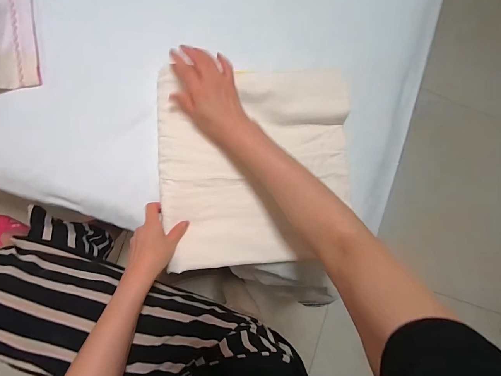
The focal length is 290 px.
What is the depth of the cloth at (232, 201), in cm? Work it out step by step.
Edges: (245, 70), (245, 265)
Actual span ≈ 33.8 cm
Span in pixels = 265 - 70 = 195 px
Depth = focal length * actual span / span in pixels = 290 * 33.8 / 195 = 50.3 cm
